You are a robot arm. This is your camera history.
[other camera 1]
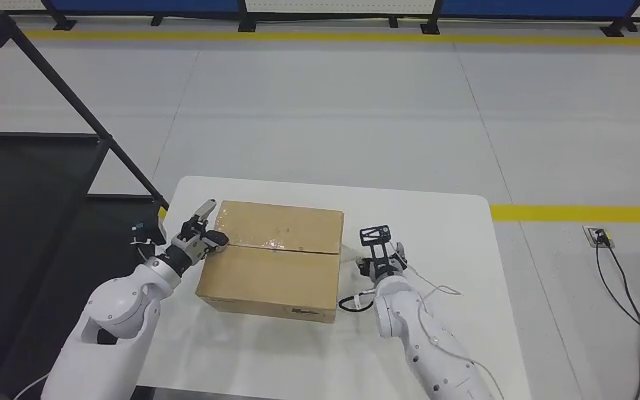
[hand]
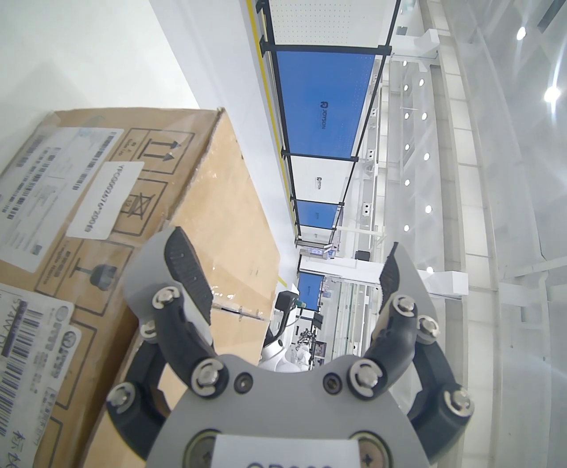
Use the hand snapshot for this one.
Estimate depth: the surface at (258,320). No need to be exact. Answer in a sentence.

The camera is separated from the surface at (258,320) by 1 foot.

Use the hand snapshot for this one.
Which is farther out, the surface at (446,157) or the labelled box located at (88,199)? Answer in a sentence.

Of the surface at (446,157) and the labelled box located at (88,199), the one with the larger depth is the surface at (446,157).

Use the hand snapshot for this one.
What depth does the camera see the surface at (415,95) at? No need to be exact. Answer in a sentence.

The surface at (415,95) lies at roughly 19 feet from the camera.

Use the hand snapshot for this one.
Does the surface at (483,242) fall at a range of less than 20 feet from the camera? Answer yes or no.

yes

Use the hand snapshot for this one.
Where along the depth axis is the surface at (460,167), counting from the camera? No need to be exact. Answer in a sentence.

The estimated depth of the surface at (460,167) from the camera is 15 feet.

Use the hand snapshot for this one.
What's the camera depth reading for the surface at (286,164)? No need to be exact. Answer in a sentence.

Measured from the camera, the surface at (286,164) is 11 feet away.

